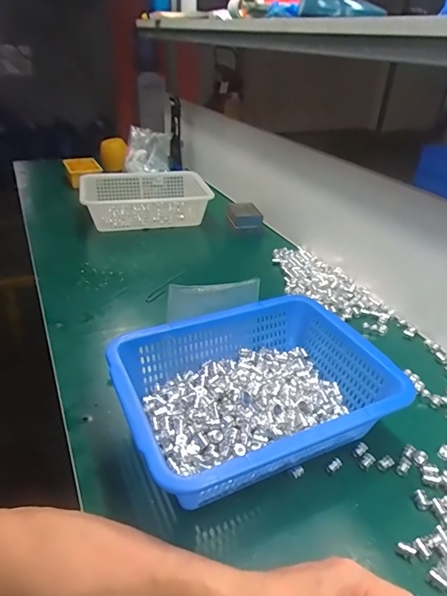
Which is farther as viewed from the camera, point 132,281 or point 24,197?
point 24,197

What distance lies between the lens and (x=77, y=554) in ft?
1.067

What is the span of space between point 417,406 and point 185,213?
2.332 ft

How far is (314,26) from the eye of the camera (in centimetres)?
62.4

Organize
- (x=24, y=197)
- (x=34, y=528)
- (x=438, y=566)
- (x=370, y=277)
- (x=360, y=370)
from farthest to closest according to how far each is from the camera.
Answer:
(x=24, y=197)
(x=370, y=277)
(x=360, y=370)
(x=438, y=566)
(x=34, y=528)

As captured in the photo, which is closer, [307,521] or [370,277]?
[307,521]

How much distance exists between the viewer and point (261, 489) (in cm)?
44.7

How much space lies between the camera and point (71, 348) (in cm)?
63.1

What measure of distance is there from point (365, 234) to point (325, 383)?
1.353ft

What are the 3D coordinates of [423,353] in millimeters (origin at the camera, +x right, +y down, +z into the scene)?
(319, 89, 667)

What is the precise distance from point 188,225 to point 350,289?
46.4 centimetres

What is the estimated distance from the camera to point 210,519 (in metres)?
0.428

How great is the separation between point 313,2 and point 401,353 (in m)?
0.586

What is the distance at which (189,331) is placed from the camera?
1.782ft

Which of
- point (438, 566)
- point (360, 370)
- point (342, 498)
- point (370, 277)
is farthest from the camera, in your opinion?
point (370, 277)

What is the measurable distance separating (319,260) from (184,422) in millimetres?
556

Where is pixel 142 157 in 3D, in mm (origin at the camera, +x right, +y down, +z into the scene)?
(-265, -463, 1374)

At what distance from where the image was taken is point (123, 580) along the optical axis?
315 mm

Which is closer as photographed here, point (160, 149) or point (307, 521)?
point (307, 521)

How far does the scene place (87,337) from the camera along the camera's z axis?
2.135 ft

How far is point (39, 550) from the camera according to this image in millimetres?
322

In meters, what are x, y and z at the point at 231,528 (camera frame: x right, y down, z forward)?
(0.009, 0.243, 0.440)

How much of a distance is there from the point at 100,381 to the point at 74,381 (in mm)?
37
